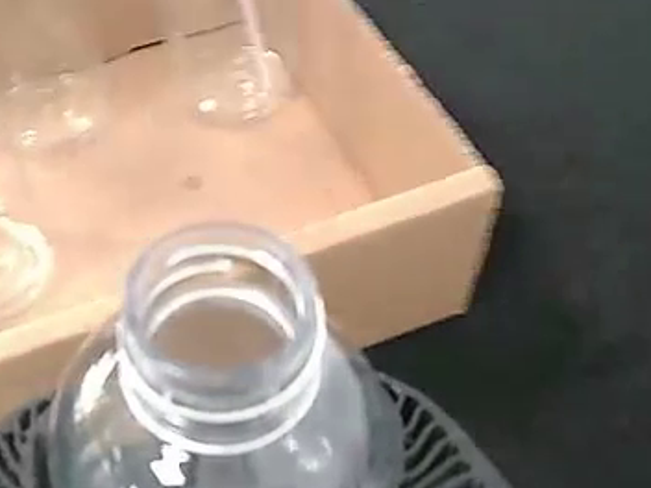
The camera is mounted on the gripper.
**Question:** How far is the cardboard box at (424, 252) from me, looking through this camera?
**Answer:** roughly 0.193 m

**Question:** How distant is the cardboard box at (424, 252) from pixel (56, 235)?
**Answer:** roughly 0.108 m

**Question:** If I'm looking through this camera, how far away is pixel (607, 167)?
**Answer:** roughly 0.257 m

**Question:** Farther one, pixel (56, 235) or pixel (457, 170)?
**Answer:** pixel (56, 235)

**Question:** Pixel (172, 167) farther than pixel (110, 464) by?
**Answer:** roughly 0.147 m

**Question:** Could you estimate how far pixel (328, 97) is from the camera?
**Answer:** roughly 0.251 m

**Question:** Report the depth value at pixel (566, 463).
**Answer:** roughly 0.203 m

